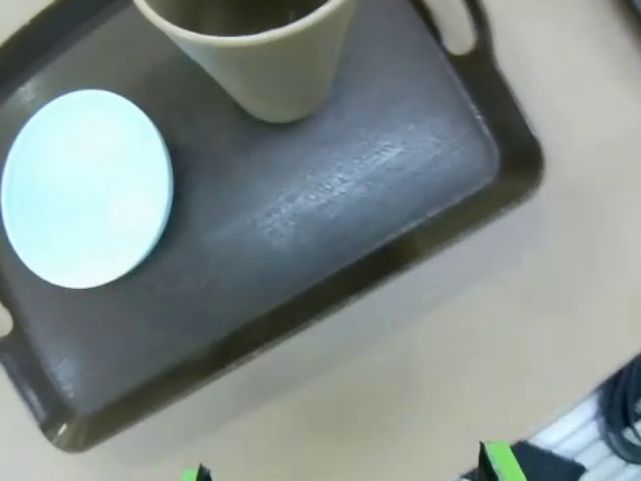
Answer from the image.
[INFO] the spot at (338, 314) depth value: 32.2 centimetres.
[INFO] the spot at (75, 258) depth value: 26.7 centimetres.
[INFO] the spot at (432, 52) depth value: 31.7 centimetres.
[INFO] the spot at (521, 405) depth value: 33.6 centimetres.
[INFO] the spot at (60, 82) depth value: 29.8 centimetres.
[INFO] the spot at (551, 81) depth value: 32.8 centimetres.
